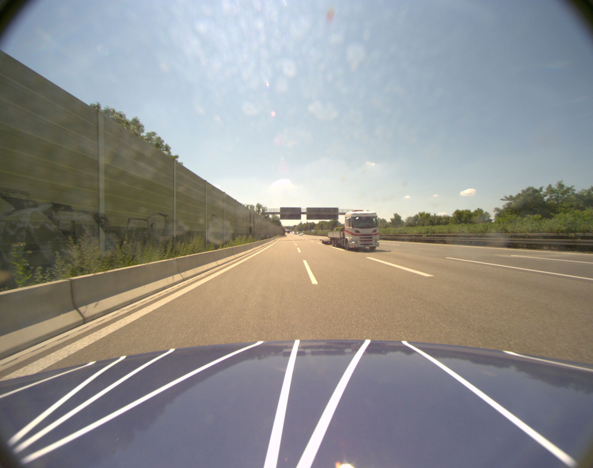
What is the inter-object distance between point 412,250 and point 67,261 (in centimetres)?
1912

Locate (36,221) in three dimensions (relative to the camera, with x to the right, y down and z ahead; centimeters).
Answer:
(-615, -36, 491)

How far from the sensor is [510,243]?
51.8 ft

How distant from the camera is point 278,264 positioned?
11736 mm

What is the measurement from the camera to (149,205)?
8797 mm

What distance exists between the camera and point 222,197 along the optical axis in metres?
17.9

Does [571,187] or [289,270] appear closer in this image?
[289,270]

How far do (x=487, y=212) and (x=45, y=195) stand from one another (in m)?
58.5

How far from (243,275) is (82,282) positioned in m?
5.02

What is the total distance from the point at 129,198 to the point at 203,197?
6665 millimetres

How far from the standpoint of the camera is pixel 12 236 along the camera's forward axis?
4.51 metres

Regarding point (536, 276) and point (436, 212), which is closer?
point (536, 276)

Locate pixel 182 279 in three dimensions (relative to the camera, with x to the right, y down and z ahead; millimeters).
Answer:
(-4124, 1556, 7451)

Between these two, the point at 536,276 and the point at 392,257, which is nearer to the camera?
the point at 536,276

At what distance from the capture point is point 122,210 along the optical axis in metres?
7.40

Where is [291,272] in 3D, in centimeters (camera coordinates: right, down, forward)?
(-27, 159, 918)

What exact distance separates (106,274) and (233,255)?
9201 mm

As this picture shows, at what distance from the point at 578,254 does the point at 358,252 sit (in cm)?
1209

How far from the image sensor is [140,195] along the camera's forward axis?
825cm

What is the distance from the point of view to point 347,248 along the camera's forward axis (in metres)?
21.4

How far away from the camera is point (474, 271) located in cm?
830

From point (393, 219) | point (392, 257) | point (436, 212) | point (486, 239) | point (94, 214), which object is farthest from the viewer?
point (393, 219)

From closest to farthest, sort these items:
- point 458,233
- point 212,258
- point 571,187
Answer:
1. point 212,258
2. point 458,233
3. point 571,187
